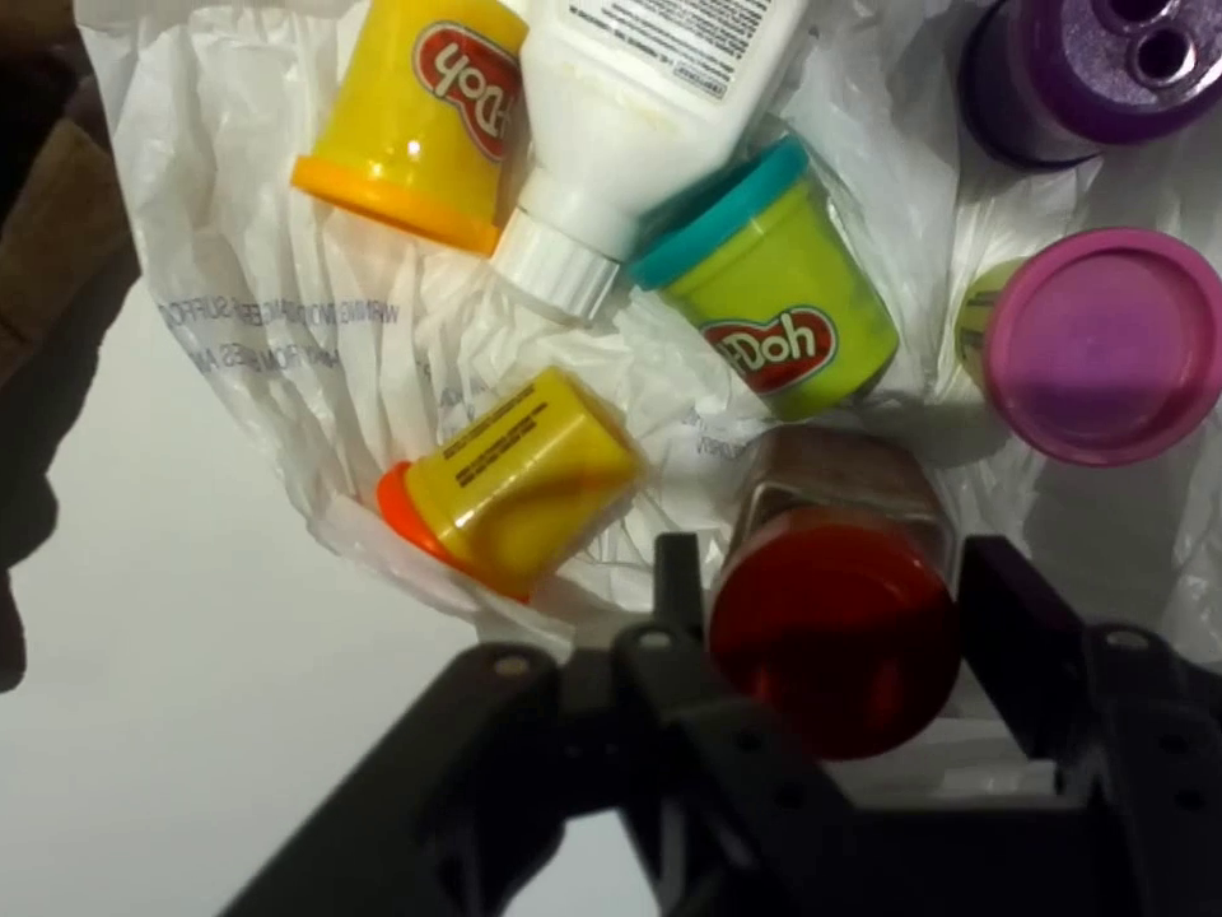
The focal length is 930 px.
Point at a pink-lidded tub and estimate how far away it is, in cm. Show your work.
Position in the image: (1104, 350)
Edges: (1108, 228), (1108, 466)
Size in the image = 466 − 228 = 238 px
Actual size ≈ 5.1 cm
Depth = focal length × actual size / size in the image = 930 × 5.1 / 238 = 19.9 cm
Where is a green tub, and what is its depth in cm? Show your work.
Position in the image: (794, 288)
Edges: (711, 203), (868, 389)
Size in the image = √((868 − 711)² + (389 − 203)²) = 243 px
Actual size ≈ 6.0 cm
Depth = focal length × actual size / size in the image = 930 × 6.0 / 243 = 23.0 cm
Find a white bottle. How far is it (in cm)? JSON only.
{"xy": [629, 147], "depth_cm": 21.8}
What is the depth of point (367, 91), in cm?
21.5
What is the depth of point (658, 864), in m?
0.111
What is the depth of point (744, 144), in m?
0.219
